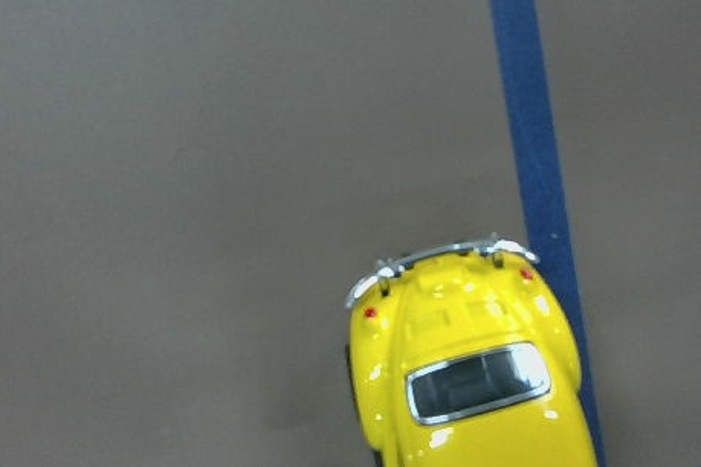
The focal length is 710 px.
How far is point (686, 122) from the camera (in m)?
0.164
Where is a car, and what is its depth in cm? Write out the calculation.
Position in the image: (466, 376)
Edges: (375, 452), (582, 412)
Span in pixels = √((582 - 375)² + (452 - 412)²) = 211 px
True span ≈ 4.2 cm
Depth = focal length · true span / span in pixels = 710 · 4.2 / 211 = 14.1 cm
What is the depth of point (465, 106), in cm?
15.8
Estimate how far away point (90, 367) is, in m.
0.154
